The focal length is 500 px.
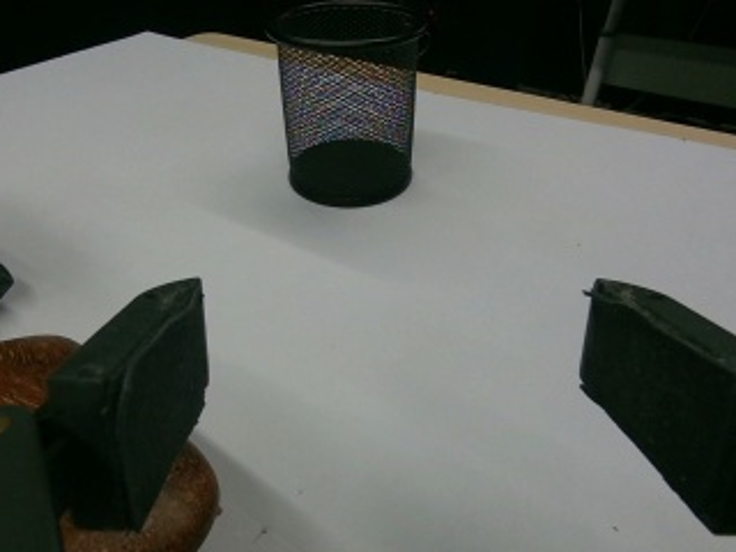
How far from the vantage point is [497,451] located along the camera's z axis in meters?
0.188

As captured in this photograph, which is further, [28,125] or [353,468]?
[28,125]

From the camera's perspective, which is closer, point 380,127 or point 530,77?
point 380,127

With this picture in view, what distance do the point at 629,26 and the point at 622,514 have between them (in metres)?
1.838

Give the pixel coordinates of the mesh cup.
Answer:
[348,104]

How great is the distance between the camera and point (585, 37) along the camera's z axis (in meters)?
1.766

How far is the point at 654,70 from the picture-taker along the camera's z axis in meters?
1.438

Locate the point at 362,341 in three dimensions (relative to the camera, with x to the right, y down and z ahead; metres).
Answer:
(-0.003, 0.030, 0.229)

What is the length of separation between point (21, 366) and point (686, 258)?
0.312 meters

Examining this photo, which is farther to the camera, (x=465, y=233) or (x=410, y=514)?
(x=465, y=233)

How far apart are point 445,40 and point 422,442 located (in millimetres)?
2105

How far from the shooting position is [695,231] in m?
0.294

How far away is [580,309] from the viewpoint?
0.245 metres

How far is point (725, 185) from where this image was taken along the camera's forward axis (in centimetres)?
33.1

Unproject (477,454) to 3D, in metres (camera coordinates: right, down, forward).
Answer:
(0.040, 0.066, 0.187)

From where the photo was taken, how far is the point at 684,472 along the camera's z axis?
7.4 centimetres

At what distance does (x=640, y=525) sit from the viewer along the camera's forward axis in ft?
0.551

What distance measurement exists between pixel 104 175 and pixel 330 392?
0.810ft
